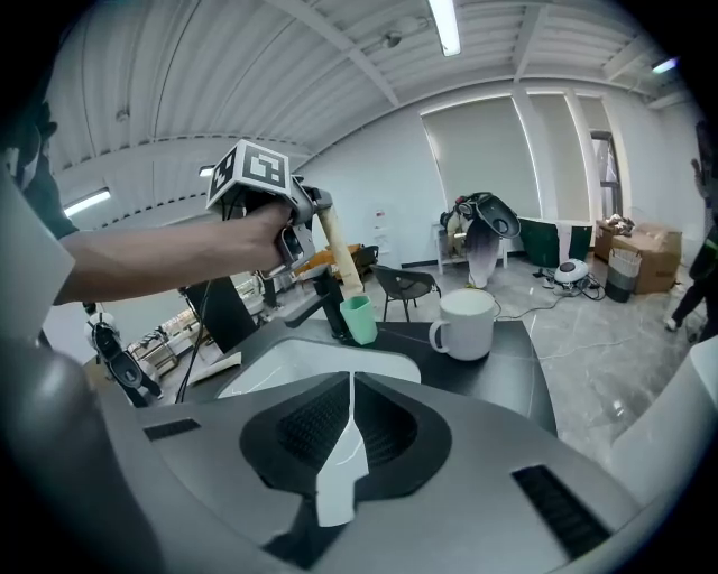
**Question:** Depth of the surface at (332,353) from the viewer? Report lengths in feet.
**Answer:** 1.3

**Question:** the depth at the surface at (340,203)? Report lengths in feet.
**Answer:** 10.3

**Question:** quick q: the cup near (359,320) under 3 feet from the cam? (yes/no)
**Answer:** Yes.

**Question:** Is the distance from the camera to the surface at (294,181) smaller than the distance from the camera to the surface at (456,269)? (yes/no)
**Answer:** Yes.

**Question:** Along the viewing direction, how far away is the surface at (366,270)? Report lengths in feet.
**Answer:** 10.9

